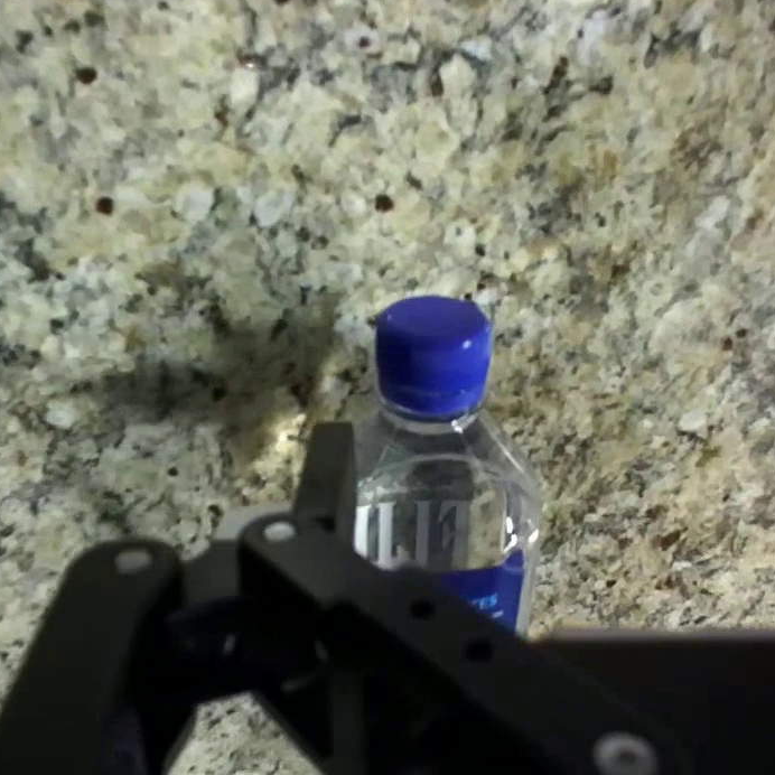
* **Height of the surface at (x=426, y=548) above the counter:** 6 cm
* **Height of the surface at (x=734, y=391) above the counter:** 0 cm
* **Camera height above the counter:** 22 cm
